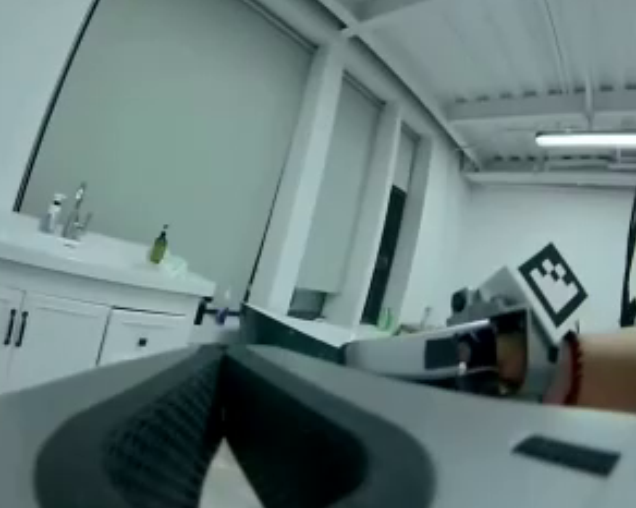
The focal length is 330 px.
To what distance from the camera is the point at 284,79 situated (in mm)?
2122

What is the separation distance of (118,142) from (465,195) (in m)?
4.48

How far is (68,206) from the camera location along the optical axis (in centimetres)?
126.0

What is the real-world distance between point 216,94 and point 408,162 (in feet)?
8.25

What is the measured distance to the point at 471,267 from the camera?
4.50 m

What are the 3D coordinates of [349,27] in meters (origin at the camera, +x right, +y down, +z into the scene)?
(0.320, -1.655, 2.132)

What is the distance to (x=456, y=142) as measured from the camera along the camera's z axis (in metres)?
4.10

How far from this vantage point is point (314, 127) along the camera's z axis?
2205mm

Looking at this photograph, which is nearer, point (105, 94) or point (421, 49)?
point (105, 94)

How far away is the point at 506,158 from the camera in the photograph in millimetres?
4435

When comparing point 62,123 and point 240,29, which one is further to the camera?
point 240,29

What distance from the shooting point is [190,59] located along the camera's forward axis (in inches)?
61.31

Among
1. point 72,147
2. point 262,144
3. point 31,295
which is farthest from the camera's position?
point 262,144

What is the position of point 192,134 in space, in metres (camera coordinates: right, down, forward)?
(-0.700, -0.680, 1.686)

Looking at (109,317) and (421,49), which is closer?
(109,317)

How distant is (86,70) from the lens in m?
1.15

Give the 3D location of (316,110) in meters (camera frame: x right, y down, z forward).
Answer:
(0.025, -1.006, 2.199)

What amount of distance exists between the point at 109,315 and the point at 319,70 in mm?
2157

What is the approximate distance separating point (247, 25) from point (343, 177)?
1.46m

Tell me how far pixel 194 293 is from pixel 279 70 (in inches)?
67.69

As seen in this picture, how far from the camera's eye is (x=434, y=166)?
3.71 meters

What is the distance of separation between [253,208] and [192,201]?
46.6cm

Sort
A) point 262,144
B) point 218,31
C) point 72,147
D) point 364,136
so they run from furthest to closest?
point 364,136
point 262,144
point 218,31
point 72,147
